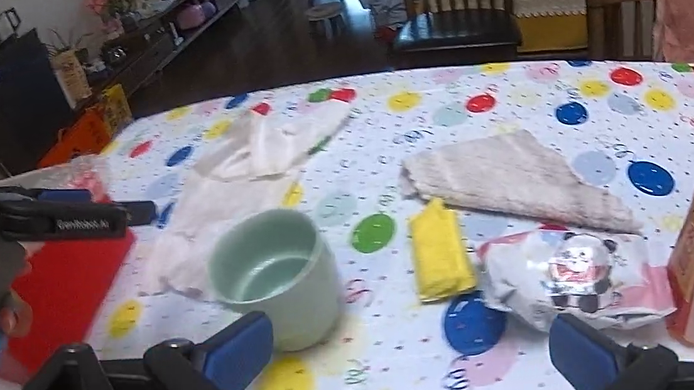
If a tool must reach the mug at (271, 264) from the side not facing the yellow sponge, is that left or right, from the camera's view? left
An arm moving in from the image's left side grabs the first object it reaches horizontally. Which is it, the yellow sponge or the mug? the mug
